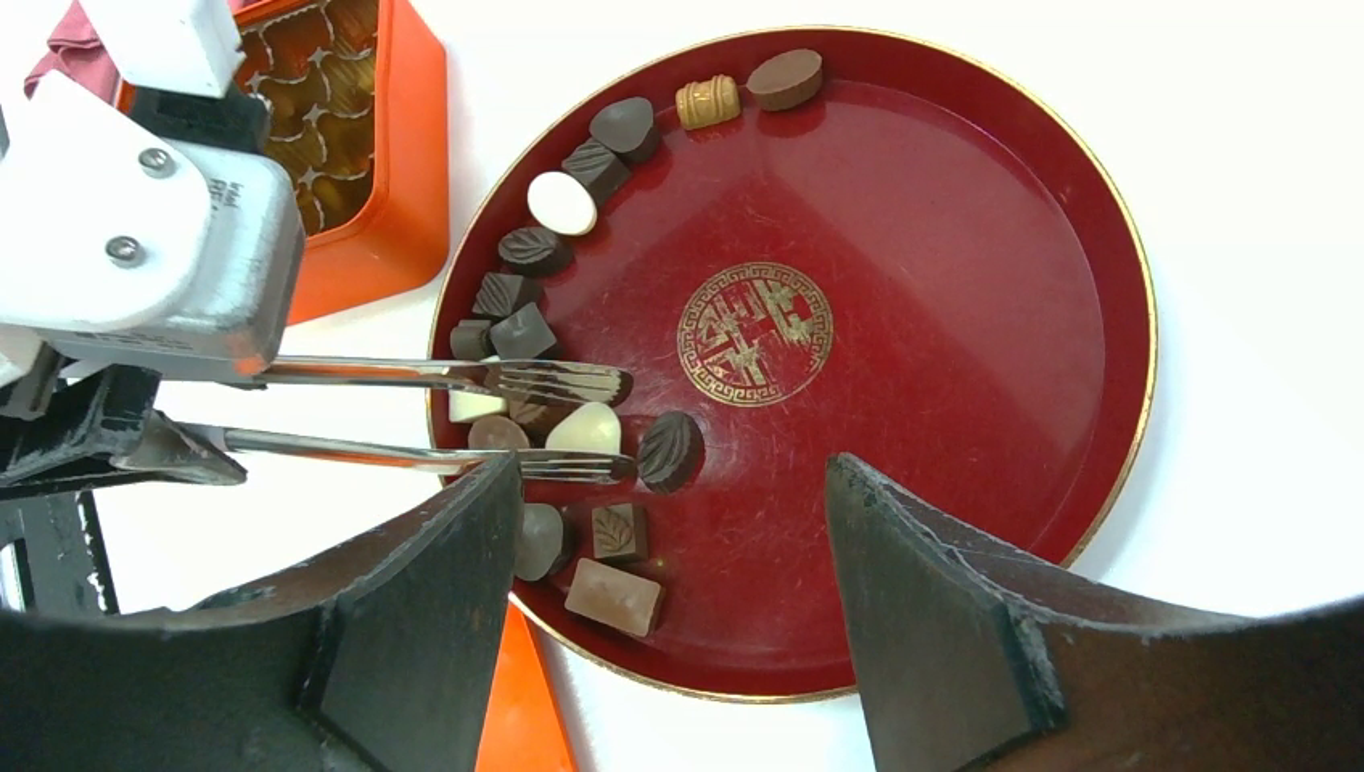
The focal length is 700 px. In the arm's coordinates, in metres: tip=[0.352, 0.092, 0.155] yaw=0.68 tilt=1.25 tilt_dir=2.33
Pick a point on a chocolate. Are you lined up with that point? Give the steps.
Chocolate: pixel (669, 446)
Going straight down, the gripper lands at: (758, 548)
Error right in the image ≈ -0.034 m
Error up in the image ≈ 0.042 m
Image right, in the arm's axes = (cos(yaw), sin(yaw)) = (cos(0.68), sin(0.68)) = (0.778, 0.629)
Image up, in the arm's axes = (-sin(yaw), cos(yaw)) = (-0.629, 0.778)
Move = error right * image right + error up * image up = -0.034 * (0.778, 0.629) + 0.042 * (-0.629, 0.778) = (-0.053, 0.011) m
New position = tip + move = (0.352, 0.092) + (-0.053, 0.011) = (0.299, 0.103) m
Length of the move = sqrt((-0.053)^2 + 0.011^2) = 0.054 m
Lined up (within 0.02 m)? 0.054 >= 0.02, so no
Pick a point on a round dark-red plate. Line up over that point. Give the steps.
Round dark-red plate: pixel (854, 280)
Going straight down, the gripper lands at: (758, 548)
Error right in the image ≈ 0.047 m
Error up in the image ≈ 0.114 m
Image right, in the arm's axes = (cos(yaw), sin(yaw)) = (cos(0.68), sin(0.68)) = (0.778, 0.629)
Image up, in the arm's axes = (-sin(yaw), cos(yaw)) = (-0.629, 0.778)
Move = error right * image right + error up * image up = 0.047 * (0.778, 0.629) + 0.114 * (-0.629, 0.778) = (-0.035, 0.118) m
New position = tip + move = (0.352, 0.092) + (-0.035, 0.118) = (0.317, 0.210) m
Length of the move = sqrt((-0.035)^2 + 0.118^2) = 0.123 m
Lined up to begin with (within 0.02 m)? 0.123 >= 0.02, so no
